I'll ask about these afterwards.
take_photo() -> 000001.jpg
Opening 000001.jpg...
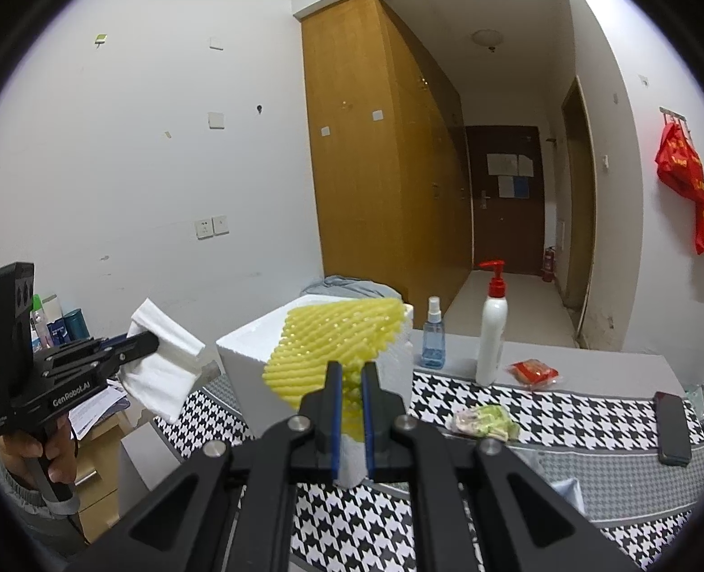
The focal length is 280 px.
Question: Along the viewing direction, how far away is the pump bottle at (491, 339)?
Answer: 36.9 cm.

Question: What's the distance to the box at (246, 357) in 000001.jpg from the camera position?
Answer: 25.3 cm.

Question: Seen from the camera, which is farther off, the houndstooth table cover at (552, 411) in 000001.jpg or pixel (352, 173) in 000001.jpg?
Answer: Pixel (352, 173) in 000001.jpg.

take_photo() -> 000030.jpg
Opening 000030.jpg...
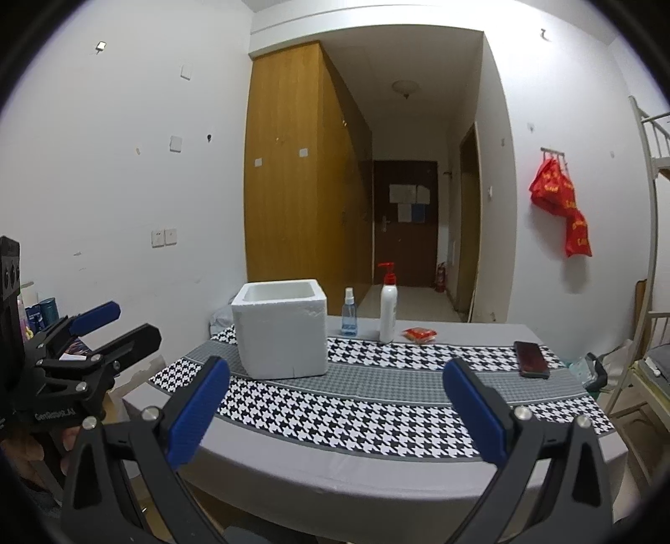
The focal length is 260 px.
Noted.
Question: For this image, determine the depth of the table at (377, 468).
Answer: 26.7 cm.

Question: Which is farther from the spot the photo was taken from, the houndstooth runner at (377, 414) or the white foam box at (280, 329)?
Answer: The white foam box.

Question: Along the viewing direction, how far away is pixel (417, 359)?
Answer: 54.3 cm.

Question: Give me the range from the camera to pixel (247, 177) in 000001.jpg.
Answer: 126.2 cm.

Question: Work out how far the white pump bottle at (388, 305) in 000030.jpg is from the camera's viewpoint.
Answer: 60.8 cm.

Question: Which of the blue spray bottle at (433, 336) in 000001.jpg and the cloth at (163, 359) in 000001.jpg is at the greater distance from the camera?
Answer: The blue spray bottle.

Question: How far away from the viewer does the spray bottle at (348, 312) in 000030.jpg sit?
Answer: 67.4 cm.

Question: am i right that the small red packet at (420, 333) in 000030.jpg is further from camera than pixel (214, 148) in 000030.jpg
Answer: No.

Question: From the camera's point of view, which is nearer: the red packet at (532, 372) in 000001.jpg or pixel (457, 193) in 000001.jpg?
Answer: The red packet at (532, 372) in 000001.jpg.

